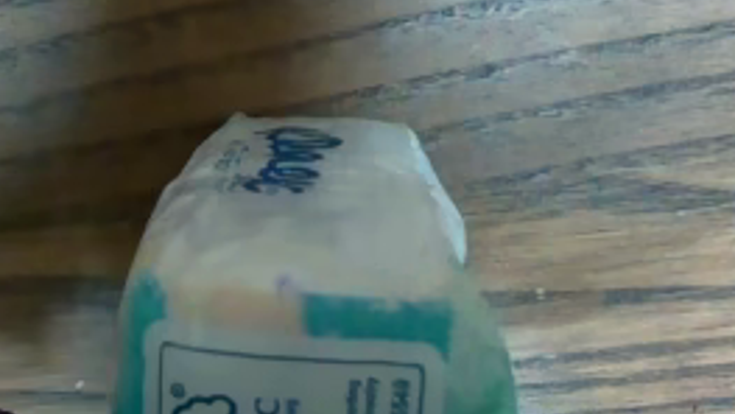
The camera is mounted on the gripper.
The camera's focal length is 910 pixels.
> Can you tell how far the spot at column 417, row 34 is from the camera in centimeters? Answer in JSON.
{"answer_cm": 10.4}
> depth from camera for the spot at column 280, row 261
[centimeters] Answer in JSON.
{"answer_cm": 7.2}
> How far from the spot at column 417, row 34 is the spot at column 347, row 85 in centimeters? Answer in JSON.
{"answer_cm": 1.0}
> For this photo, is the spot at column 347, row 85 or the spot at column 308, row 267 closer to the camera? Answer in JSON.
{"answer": "spot at column 308, row 267"}
